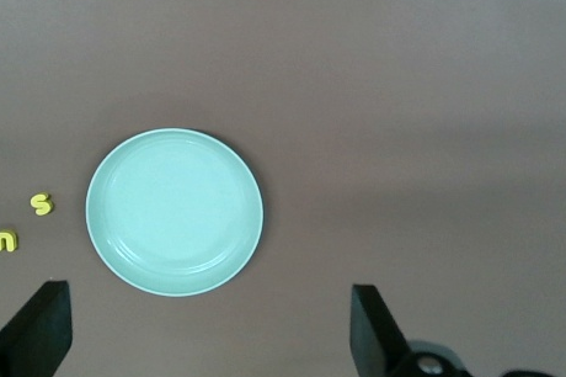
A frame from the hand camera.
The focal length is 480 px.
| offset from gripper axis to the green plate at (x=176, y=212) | 6.7 centimetres to the left, then 9.1 centimetres down |
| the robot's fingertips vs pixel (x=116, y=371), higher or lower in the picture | higher |
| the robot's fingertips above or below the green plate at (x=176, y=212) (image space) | below |
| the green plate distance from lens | 55.4 centimetres |
